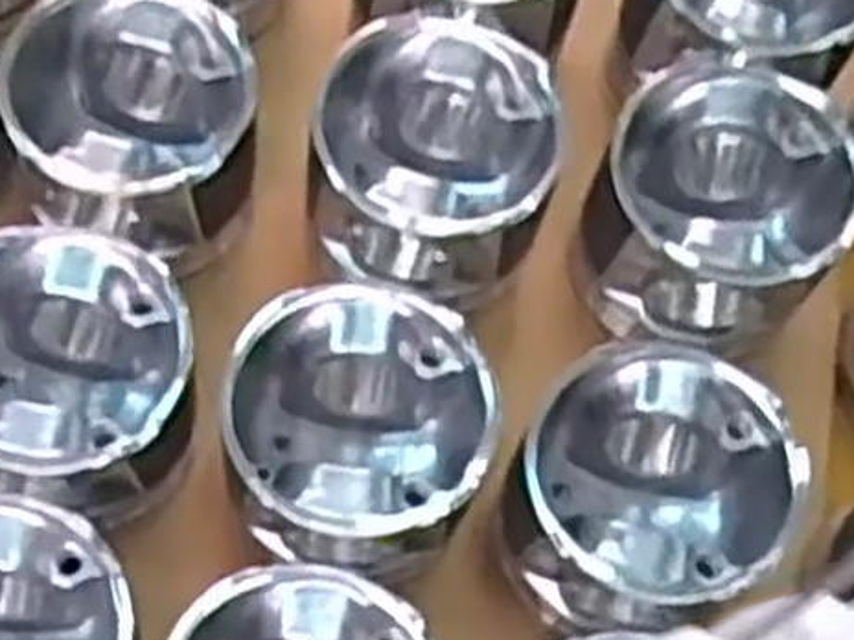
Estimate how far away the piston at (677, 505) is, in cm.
52.2
